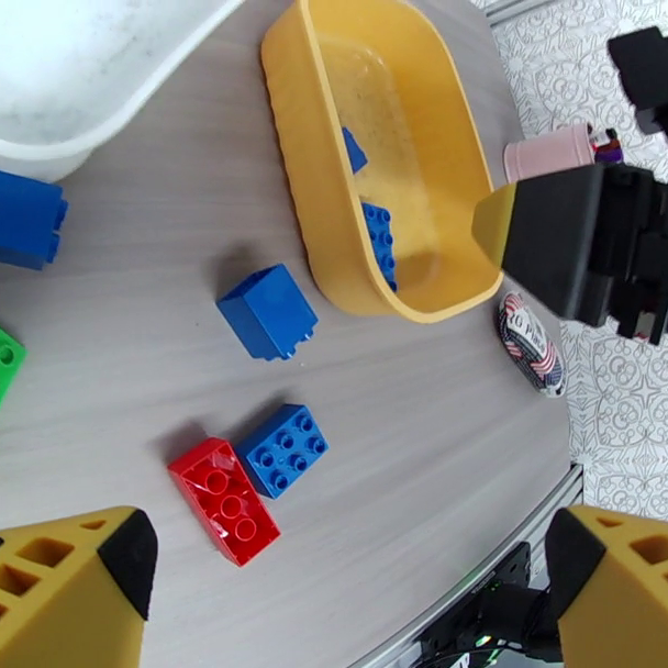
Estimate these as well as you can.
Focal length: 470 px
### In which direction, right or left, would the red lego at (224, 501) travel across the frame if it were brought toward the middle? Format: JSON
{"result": "right"}

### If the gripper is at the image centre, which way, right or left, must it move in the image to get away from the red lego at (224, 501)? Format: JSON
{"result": "right"}

